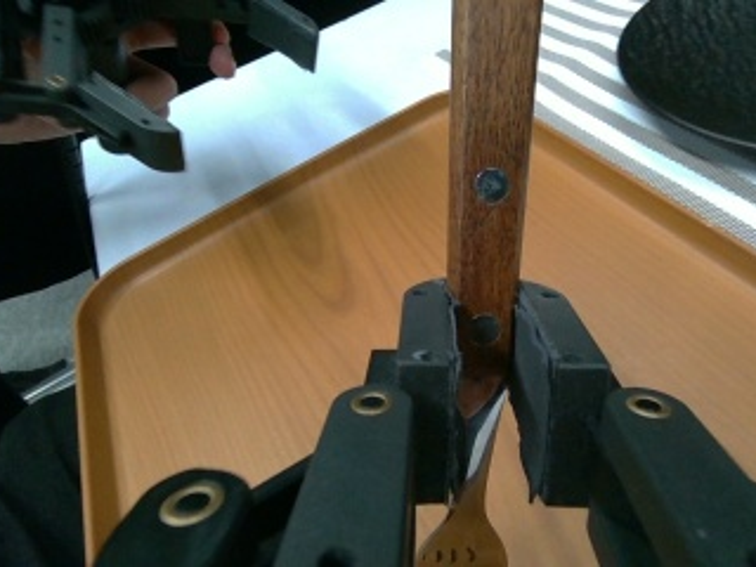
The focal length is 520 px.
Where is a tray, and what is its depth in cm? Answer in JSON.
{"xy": [232, 324], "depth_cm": 25.3}
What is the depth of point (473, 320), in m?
0.087
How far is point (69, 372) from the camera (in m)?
1.221
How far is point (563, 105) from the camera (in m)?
0.310
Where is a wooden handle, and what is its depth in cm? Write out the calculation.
Location: (497, 24)
Opposite edges: (449, 204), (522, 210)
Apparent size = √((522 - 449)² + (210 - 204)²) = 73 px
Actual size ≈ 1.1 cm
Depth = focal length · actual size / apparent size = 520 · 1.1 / 73 = 7.8 cm
